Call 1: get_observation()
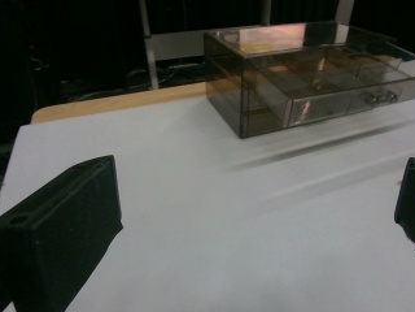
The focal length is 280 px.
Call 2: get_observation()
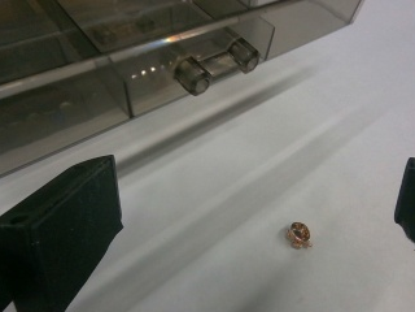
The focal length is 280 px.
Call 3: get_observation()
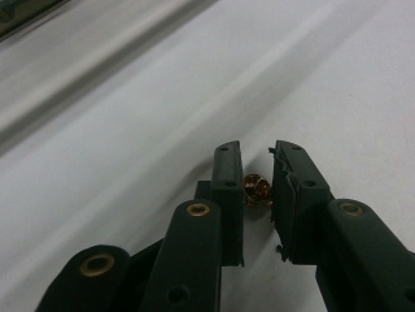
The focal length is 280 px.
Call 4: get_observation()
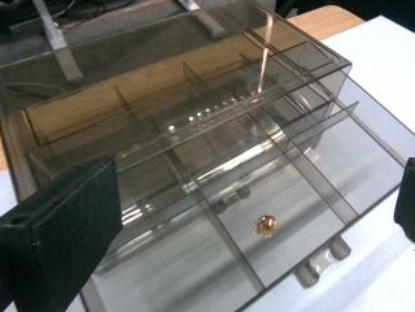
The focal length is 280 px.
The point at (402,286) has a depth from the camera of 210 millimeters.
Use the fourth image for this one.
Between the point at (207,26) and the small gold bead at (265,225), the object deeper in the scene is the point at (207,26).
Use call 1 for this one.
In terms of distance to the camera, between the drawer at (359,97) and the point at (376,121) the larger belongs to the point at (376,121).
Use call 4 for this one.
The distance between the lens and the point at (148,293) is 215 millimeters.
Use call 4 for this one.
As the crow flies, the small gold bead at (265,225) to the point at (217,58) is 191 millimeters.
